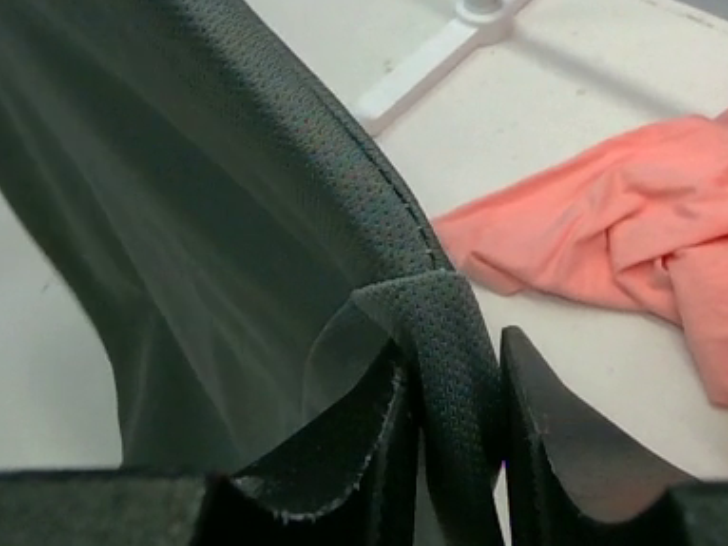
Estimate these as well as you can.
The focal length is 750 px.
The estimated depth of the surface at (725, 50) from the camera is 0.630 m.
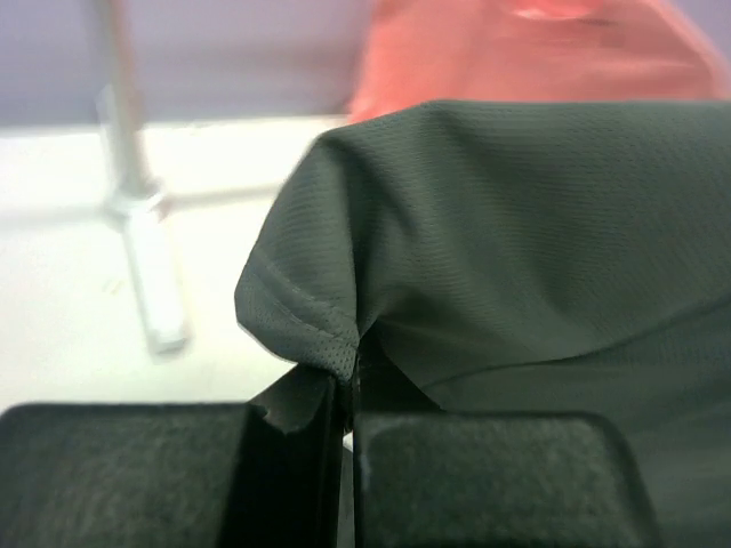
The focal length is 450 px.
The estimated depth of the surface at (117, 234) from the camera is 0.477 m.
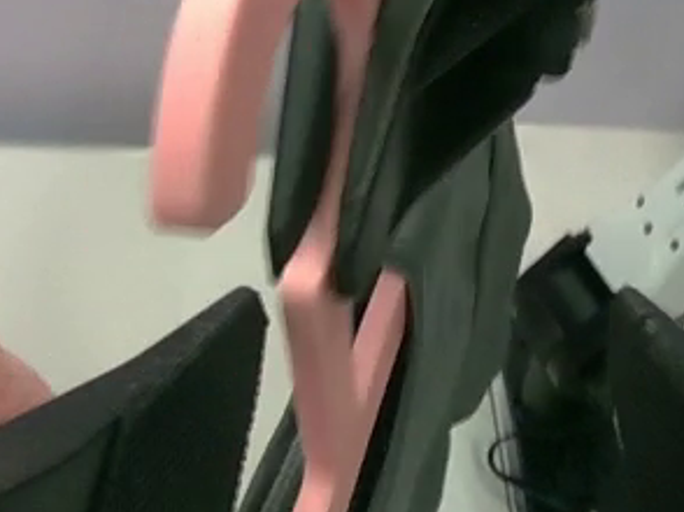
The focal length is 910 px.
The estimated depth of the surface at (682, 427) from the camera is 0.097 m.
